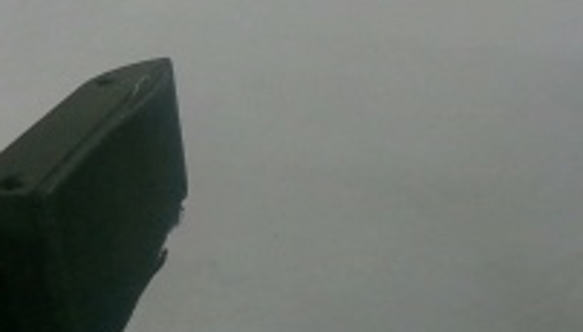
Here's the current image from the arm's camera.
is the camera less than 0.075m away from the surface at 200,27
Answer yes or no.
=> No.
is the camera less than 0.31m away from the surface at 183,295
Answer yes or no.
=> Yes.
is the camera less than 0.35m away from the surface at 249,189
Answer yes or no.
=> Yes.
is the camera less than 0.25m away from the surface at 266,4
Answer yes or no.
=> Yes.
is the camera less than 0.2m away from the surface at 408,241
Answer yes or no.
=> Yes.
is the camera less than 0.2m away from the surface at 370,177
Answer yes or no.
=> Yes.
